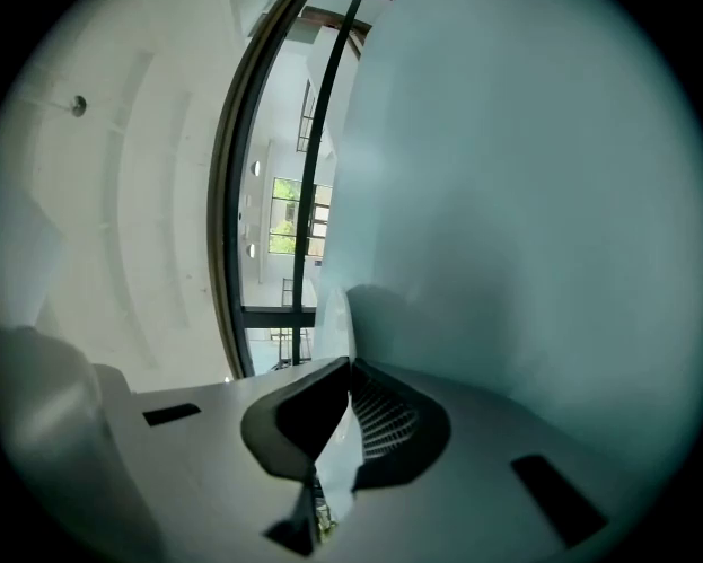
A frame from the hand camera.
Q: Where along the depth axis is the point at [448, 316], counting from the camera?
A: 6.4 cm
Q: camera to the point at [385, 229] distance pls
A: 11.0 cm
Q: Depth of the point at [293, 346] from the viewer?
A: 55.6 cm
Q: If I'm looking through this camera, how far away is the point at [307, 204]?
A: 40.7 cm
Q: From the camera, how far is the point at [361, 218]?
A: 14.7 cm
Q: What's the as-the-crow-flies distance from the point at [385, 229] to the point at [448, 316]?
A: 7.0 cm
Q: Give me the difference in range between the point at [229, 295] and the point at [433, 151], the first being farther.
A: 33.4 cm
